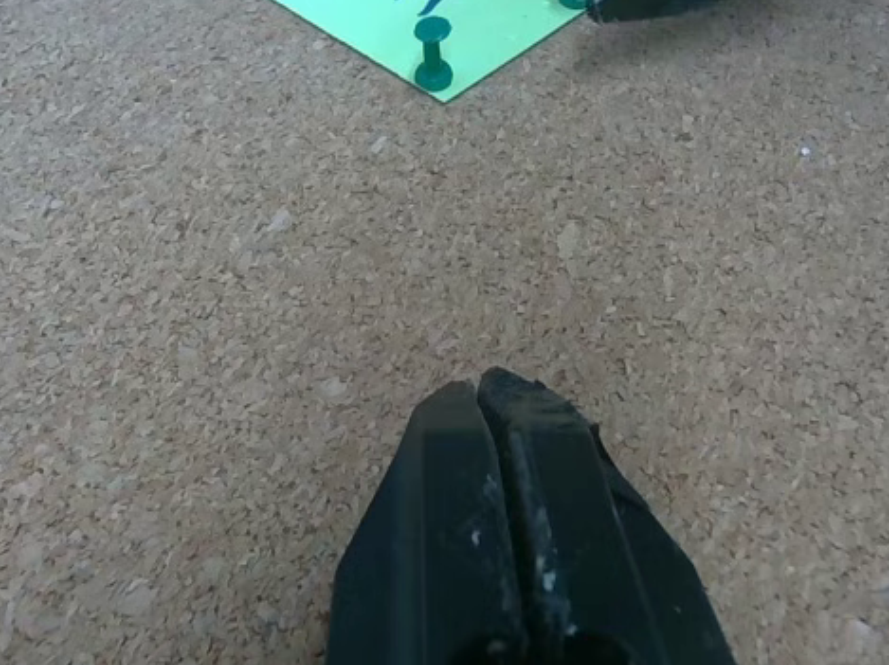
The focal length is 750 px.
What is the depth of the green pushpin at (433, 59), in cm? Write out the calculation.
Physical size ≈ 1.3 cm
Opposite edges: (433, 17), (433, 89)
Size in pixels = 89 − 17 = 72 px
Depth = focal length × physical size / size in pixels = 750 × 1.3 / 72 = 13.5 cm
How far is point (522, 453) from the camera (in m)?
0.074
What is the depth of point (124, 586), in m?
0.093
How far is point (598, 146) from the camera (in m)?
0.135
